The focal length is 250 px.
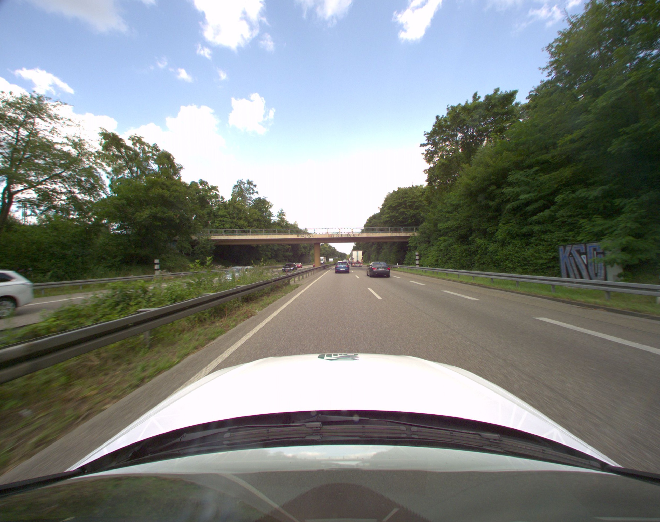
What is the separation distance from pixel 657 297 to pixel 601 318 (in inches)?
103

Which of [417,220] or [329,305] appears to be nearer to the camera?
[329,305]

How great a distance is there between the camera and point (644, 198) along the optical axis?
953cm

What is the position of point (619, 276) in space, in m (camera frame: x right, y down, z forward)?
(11.40, 0.65, 9.86)

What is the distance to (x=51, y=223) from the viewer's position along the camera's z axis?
27.7 metres

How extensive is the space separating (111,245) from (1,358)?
28371mm

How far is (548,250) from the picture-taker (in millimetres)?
13544

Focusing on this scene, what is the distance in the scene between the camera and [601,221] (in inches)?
401

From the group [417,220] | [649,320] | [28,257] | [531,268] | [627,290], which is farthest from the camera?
[417,220]

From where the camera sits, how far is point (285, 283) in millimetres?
15132

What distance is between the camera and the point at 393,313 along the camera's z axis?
7.05 metres

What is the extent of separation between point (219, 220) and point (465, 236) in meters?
41.3

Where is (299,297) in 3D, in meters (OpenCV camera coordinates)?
(-1.46, 1.56, 10.30)

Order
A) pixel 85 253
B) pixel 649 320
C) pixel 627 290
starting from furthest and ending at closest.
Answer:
pixel 85 253 > pixel 627 290 > pixel 649 320

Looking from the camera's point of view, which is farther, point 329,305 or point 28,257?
point 28,257

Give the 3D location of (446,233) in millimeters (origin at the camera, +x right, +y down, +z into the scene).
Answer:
(14169, -3270, 31181)

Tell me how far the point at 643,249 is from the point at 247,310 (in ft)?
47.6

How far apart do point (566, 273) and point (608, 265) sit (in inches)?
92.2

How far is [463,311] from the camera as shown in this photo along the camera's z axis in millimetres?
7343

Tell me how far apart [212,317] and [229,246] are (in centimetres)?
4650

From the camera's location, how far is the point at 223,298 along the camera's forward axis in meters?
6.36

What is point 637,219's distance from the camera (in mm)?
9698
